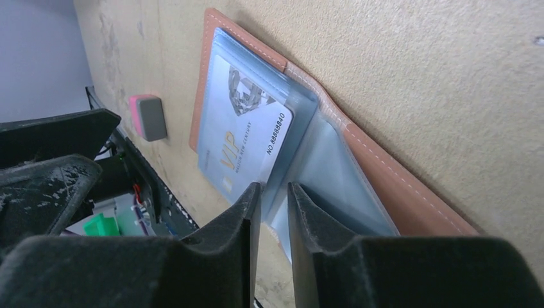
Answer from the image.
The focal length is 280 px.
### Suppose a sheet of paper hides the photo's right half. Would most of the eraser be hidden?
no

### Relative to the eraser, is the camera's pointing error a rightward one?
yes

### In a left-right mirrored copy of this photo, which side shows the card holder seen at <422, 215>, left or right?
left

